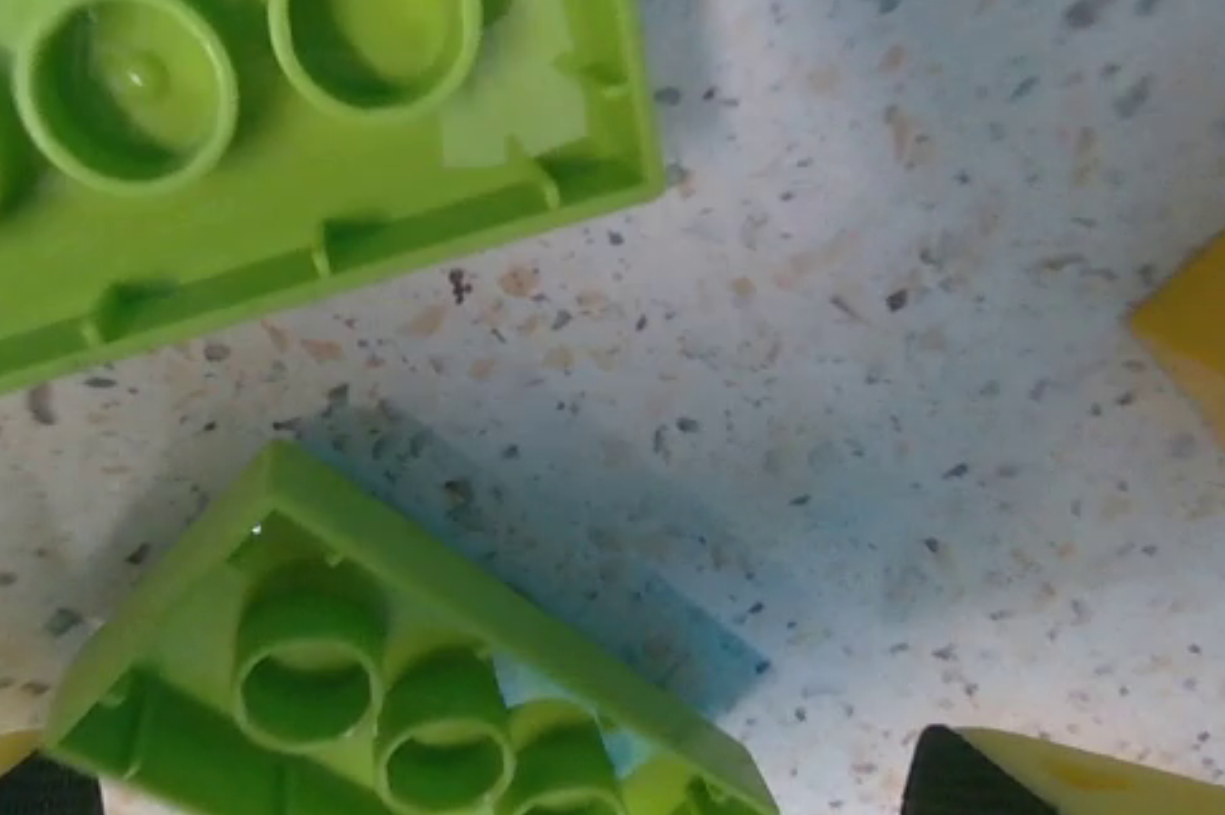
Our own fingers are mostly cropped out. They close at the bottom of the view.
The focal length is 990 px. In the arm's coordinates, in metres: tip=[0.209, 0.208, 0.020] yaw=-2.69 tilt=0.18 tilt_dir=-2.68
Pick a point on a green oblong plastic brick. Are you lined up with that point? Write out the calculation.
Green oblong plastic brick: at (441, 747)
Spot straight below the gripper: (500, 773)
Offset right in the image ≈ -0.005 m
Offset up in the image ≈ 0.000 m
Image right, in the arm's axes = (cos(yaw), sin(yaw)) = (cos(-2.69), sin(-2.69)) = (-0.900, -0.436)
Image up, in the arm's axes = (-sin(yaw), cos(yaw)) = (0.436, -0.900)
Move = offset right × image right + offset up × image up = -0.005 × (-0.900, -0.436) + 0.000 × (0.436, -0.900) = (0.005, 0.002) m
Target = tip + move = (0.209, 0.208) + (0.005, 0.002) = (0.214, 0.210) m
Distance to move = √(0.005² + 0.002²) = 0.005 m
Lined up (within 0.02 m)? 0.005 < 0.02, so yes
